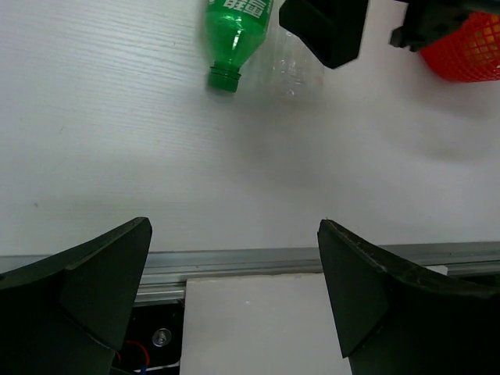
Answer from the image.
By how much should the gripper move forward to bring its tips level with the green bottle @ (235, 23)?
Looks like 8.1 inches.
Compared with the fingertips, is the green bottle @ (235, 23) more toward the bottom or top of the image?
The green bottle @ (235, 23) is nearer the top of the image than the fingertips.
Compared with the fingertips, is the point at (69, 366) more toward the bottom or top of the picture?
The point at (69, 366) is closer to the bottom edge than the fingertips.
